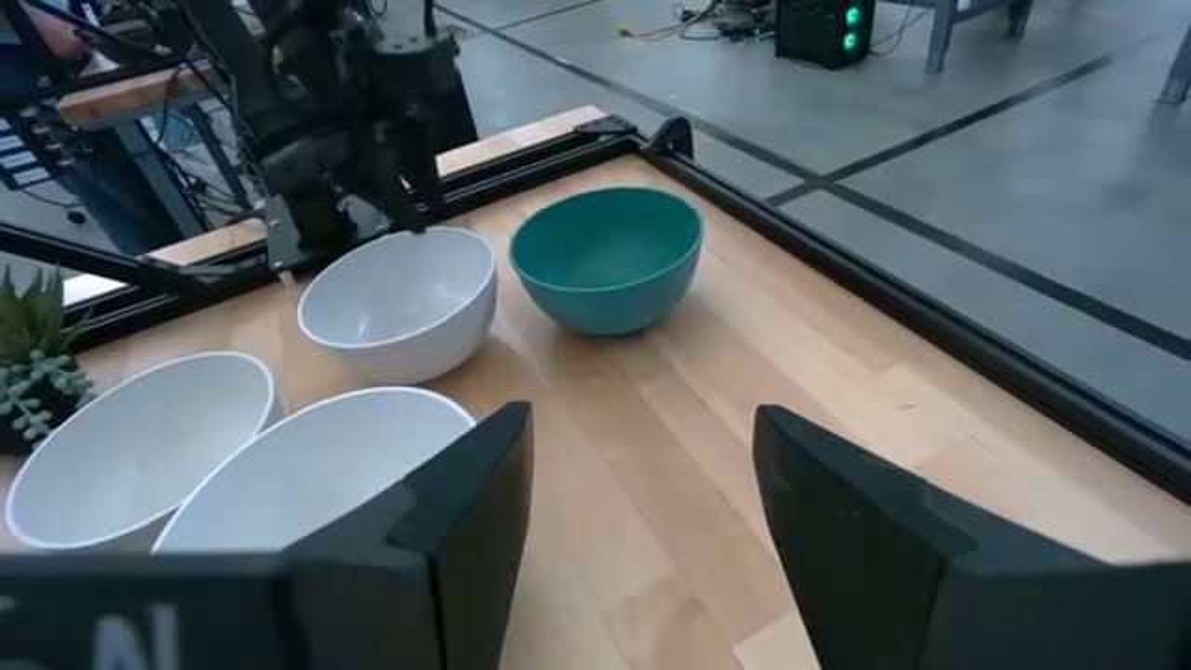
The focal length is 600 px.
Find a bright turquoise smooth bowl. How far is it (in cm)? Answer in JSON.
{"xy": [605, 250], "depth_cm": 53.5}
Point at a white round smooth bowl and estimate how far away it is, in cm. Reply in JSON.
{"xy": [125, 458], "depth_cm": 39.6}
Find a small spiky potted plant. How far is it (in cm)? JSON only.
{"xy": [43, 378], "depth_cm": 45.5}
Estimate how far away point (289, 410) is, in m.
0.47
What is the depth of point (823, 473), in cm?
8.0
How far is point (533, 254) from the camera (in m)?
0.49
